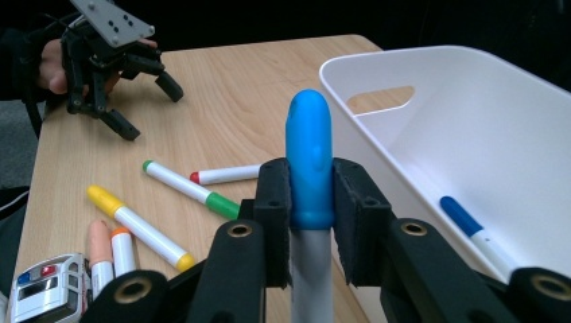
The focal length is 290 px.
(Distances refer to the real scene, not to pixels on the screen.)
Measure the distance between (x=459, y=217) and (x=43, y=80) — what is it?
482mm

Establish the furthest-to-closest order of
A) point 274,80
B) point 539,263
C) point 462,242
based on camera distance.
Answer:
point 274,80
point 539,263
point 462,242

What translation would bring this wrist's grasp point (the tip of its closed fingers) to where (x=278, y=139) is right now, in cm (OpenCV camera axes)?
(-1.8, -3.6, 26.7)

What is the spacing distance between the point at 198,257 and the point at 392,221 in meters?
0.222

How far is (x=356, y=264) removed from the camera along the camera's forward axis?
7.7 cm

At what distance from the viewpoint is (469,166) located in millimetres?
298

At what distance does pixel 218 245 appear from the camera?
0.064 meters

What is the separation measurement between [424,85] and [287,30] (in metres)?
0.841

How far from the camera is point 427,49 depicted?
260 millimetres

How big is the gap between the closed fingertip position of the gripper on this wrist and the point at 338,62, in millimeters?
146

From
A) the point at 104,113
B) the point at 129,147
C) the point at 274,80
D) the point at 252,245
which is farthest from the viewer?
the point at 274,80

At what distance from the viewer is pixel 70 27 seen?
12.05 inches

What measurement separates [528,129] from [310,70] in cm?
34.7

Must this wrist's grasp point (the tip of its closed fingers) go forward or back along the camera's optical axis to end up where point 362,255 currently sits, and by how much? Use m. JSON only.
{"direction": "back", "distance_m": 0.036}

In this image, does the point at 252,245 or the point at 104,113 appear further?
the point at 104,113

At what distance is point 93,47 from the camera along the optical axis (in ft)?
1.017

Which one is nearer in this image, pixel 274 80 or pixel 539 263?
pixel 539 263

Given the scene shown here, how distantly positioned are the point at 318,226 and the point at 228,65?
0.467m

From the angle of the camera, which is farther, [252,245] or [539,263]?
[539,263]

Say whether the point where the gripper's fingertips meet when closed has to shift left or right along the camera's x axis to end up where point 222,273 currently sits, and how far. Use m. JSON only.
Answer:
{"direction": "left", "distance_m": 0.021}

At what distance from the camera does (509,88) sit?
0.252 meters

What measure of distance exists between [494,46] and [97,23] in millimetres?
1588

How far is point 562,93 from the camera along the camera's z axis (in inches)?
8.74

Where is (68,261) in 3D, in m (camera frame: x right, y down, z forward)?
(-0.156, 0.072, 0.209)

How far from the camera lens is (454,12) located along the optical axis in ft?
4.344

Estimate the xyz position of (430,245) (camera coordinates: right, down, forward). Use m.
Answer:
(0.032, 0.018, 0.063)

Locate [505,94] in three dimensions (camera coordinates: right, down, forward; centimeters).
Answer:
(19.4, -5.9, 25.5)
